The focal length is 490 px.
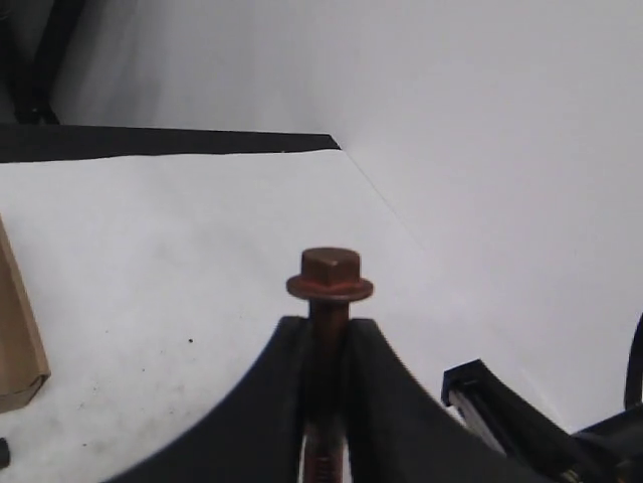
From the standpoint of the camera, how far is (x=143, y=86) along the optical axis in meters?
1.18

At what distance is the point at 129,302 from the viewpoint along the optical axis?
42.7 centimetres

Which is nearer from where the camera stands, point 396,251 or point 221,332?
point 221,332

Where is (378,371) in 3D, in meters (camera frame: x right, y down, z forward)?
(0.010, 0.027, 0.090)

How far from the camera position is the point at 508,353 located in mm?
742

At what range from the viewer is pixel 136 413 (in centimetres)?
37.1

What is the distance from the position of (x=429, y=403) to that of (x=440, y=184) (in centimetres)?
70.8

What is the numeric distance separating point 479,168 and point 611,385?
341 millimetres

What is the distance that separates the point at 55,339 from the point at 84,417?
0.206ft

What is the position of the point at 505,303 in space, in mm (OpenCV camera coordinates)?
(270, 123, 735)

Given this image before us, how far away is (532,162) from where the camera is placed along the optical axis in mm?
676

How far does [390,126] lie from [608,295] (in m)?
0.39

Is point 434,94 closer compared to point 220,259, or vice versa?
point 220,259

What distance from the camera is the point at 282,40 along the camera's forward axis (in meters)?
0.90

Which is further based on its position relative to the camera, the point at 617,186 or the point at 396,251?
the point at 396,251

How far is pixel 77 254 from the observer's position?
0.43 meters

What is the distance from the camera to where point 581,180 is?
64.3 centimetres

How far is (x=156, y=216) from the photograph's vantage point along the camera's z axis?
1.673 ft

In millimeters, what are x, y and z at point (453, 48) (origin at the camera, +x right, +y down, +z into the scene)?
(187, -244, 712)

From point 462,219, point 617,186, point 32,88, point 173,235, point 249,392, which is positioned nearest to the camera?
point 249,392

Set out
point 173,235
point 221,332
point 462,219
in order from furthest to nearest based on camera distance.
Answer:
1. point 462,219
2. point 173,235
3. point 221,332

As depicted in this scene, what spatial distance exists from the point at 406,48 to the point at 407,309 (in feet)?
1.28

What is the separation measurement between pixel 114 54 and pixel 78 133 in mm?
811
